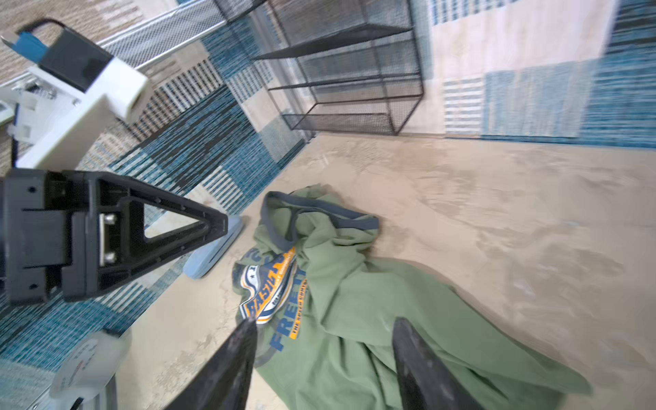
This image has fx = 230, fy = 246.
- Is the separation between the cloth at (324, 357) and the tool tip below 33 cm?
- Yes
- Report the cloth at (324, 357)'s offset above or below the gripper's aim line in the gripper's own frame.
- Down: 18.9 cm
